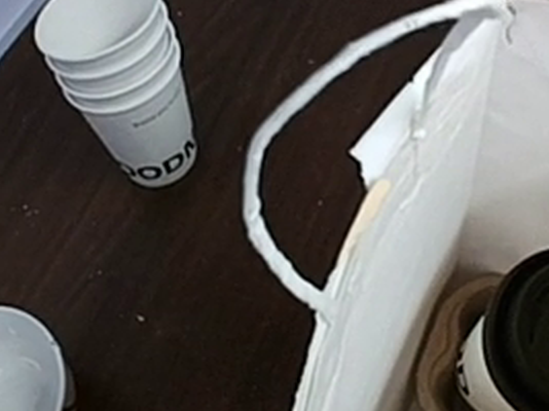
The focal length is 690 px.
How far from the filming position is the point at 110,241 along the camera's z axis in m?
0.526

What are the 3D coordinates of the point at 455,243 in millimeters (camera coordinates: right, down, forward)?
(103, 22, 384)

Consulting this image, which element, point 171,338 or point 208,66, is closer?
point 171,338

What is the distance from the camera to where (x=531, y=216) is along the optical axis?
0.338 meters

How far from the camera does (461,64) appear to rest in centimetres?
23.5

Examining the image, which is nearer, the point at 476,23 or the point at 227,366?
the point at 476,23

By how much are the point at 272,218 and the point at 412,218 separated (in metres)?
0.268

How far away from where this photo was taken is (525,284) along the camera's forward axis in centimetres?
30.8

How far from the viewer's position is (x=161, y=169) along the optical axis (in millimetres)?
525

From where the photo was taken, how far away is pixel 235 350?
1.525ft

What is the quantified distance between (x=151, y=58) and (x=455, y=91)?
247mm

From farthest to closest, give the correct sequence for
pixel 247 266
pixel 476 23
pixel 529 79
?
pixel 247 266
pixel 529 79
pixel 476 23

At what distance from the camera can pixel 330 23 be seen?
62.1cm

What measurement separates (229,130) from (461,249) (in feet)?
0.796

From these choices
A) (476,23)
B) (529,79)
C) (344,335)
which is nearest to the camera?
(344,335)

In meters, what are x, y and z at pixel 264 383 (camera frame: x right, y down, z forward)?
(-0.007, 0.118, 0.449)

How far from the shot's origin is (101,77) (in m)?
0.423

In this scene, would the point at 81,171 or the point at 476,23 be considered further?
the point at 81,171

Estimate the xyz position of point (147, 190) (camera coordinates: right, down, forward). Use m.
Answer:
(-0.102, -0.012, 0.549)

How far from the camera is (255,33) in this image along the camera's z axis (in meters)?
0.626

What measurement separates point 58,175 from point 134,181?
7.2 centimetres

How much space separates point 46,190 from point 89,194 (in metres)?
0.042

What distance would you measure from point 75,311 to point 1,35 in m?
0.359
